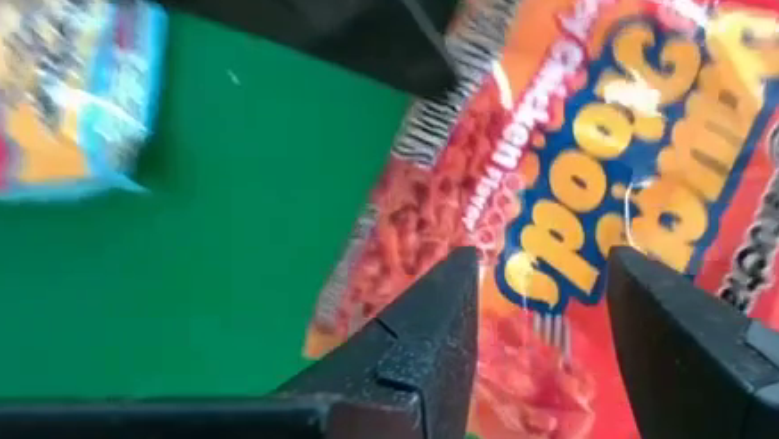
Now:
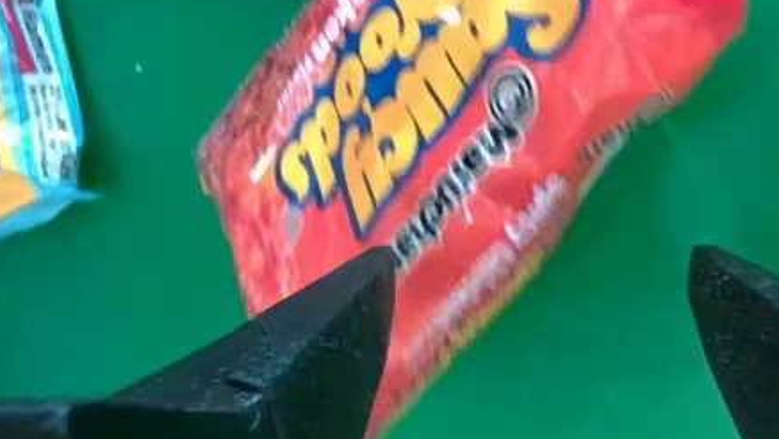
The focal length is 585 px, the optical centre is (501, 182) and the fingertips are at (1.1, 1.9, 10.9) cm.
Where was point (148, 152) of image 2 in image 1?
[218, 164]
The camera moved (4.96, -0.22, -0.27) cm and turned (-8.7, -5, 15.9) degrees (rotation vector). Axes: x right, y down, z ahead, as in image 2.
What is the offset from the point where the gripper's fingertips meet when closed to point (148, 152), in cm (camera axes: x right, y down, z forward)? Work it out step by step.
In image 1: (218, 164)
Lens distortion: small
Without the rotation = (218, 164) rotated by (8.7, 5, -15.9) degrees = (270, 147)
Parallax in x = 270 - 148 = 122 px
Pixels from centre = 270 - 501 = -231 px
Depth = (focal length × move right - pixels from centre × move ahead) / parallax = (585 × 4.96 - (-231) × (-0.27)) / 122 = (2901.6 - 62.37) / 122 = 2839.23 / 122 = 23.3 cm
Right of the camera = (x - centre x) × depth / focal length = (148 - 501) × 23.3 / 585 = -14.1 cm
Down from the camera = (y - centre y) × depth / focal length = (152 - 182) × 23.3 / 585 = -1.2 cm
Offset = (right, down, depth) - fingertips = (-14.1, -1.2, 23.3) - (1.1, 1.9, 10.9) = (-15.2, -3.1, 12.4) cm
Would the fingertips close on that exact spot? no
